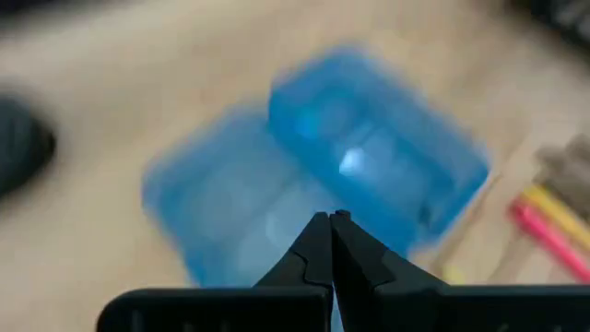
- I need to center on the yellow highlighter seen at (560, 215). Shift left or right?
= right
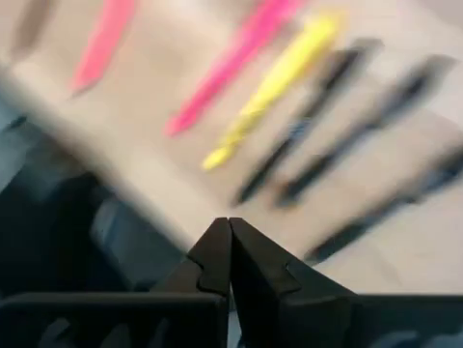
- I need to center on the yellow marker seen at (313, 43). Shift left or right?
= right
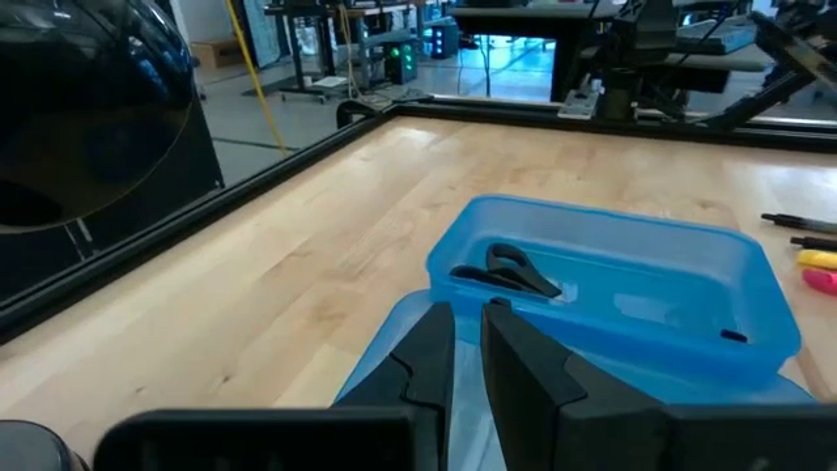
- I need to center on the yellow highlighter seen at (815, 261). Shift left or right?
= right
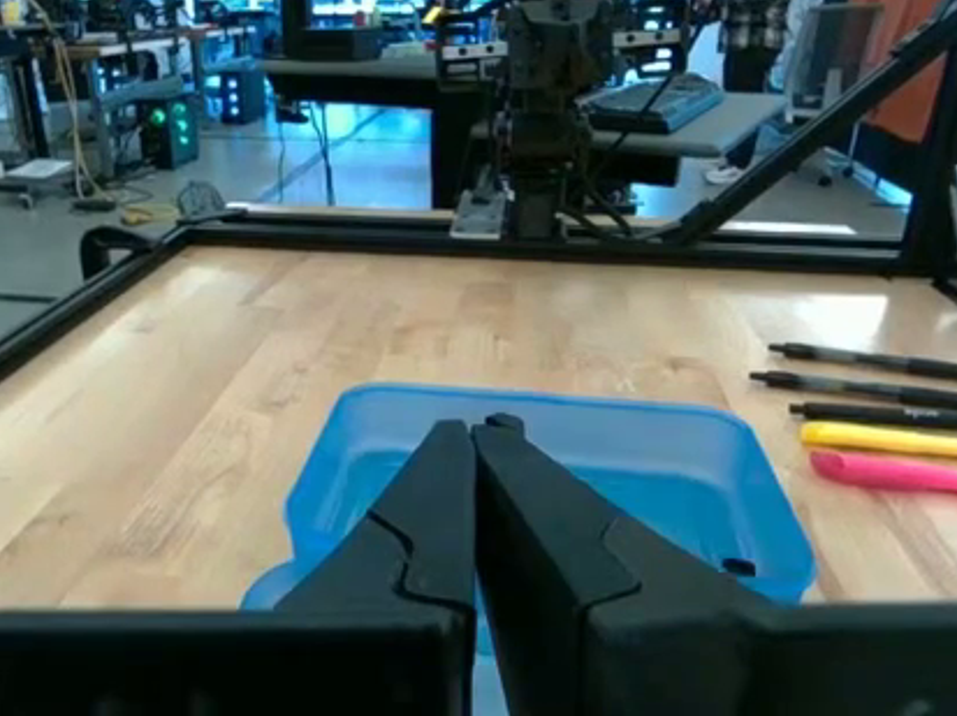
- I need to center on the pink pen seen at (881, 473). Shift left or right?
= right
